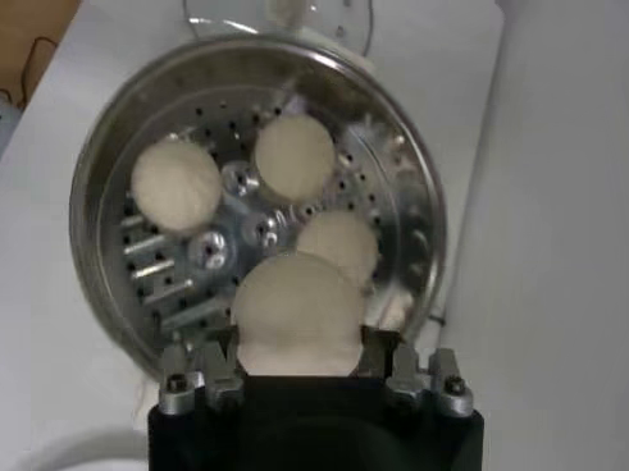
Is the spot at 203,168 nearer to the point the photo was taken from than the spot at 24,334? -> yes
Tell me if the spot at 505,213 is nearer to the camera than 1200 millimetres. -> yes
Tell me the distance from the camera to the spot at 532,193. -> 536 millimetres
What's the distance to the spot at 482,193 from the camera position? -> 630 millimetres
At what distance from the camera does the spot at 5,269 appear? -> 438 millimetres
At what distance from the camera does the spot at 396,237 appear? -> 395 millimetres
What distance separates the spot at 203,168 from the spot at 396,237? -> 185 millimetres
